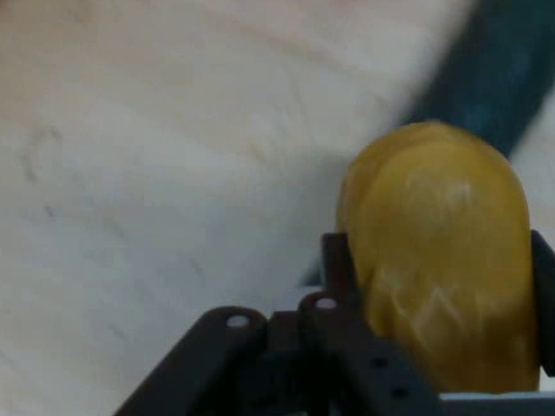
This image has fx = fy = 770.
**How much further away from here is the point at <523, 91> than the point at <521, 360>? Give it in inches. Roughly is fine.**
The additional distance from the camera to the point at <523, 91>, beyond the point at <521, 360>, is 4 in.

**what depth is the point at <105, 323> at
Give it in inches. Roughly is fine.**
Judging by eye, the point at <105, 323> is 11 in from the camera.

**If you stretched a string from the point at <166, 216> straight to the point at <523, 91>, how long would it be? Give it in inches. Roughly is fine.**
Going straight from the point at <166, 216> to the point at <523, 91> covers 5 in.

